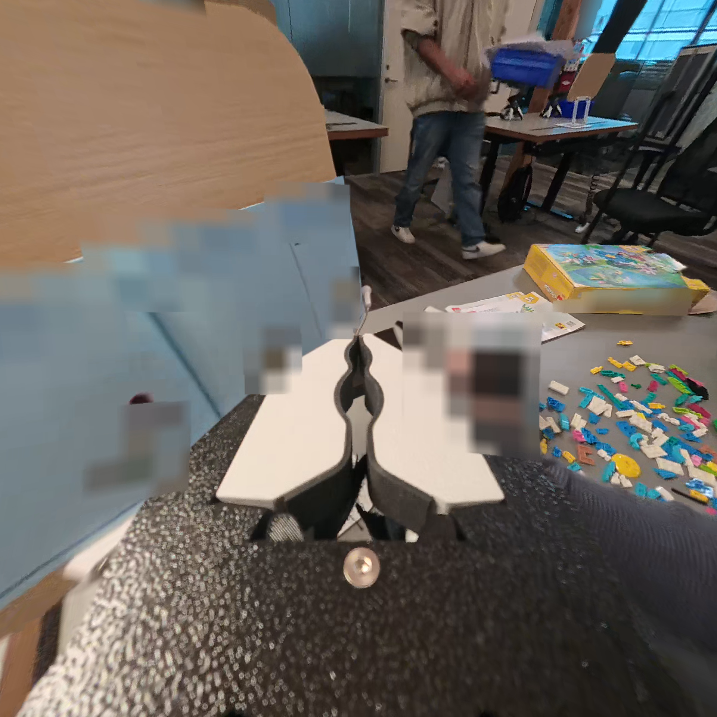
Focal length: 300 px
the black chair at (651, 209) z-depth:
177 centimetres
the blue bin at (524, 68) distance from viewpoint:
165 centimetres
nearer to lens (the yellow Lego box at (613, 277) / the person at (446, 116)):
the yellow Lego box
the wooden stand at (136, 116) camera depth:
14 centimetres
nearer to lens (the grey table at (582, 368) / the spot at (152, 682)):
the spot at (152, 682)
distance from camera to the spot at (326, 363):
11 centimetres
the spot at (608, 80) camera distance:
350 centimetres
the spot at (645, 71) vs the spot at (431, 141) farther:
the spot at (645, 71)
